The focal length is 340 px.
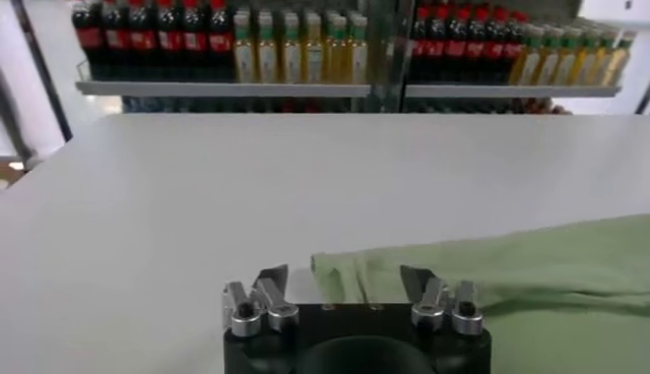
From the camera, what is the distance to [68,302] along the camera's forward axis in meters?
0.268

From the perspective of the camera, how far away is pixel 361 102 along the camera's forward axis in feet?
3.953

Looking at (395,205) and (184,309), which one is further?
(395,205)

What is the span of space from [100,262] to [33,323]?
0.213 ft

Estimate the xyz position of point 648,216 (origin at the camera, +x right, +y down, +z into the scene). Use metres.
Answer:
(0.398, 0.030, 0.410)

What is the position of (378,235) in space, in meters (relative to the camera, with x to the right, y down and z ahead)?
(0.057, 0.046, 0.360)

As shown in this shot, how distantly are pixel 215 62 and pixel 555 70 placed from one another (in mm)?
1181

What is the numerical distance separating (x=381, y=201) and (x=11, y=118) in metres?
1.981

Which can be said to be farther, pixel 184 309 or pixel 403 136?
pixel 403 136

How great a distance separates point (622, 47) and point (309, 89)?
45.00 inches

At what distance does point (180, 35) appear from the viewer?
3.165 feet

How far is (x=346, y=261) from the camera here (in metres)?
0.302

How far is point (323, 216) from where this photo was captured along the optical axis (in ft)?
1.253

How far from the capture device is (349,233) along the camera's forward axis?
1.184ft

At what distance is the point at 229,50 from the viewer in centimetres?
100.7

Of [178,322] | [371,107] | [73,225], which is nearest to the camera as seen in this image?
[178,322]

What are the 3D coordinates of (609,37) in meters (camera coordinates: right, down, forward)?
(1.004, -0.547, 1.173)

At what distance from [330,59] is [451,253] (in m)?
0.891

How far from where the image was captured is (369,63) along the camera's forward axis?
3.556 feet

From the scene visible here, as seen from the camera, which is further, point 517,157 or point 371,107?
point 371,107

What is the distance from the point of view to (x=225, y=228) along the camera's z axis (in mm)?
355

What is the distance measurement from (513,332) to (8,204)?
1.694 feet

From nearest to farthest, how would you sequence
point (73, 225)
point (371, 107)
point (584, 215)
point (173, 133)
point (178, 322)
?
point (178, 322)
point (73, 225)
point (584, 215)
point (173, 133)
point (371, 107)
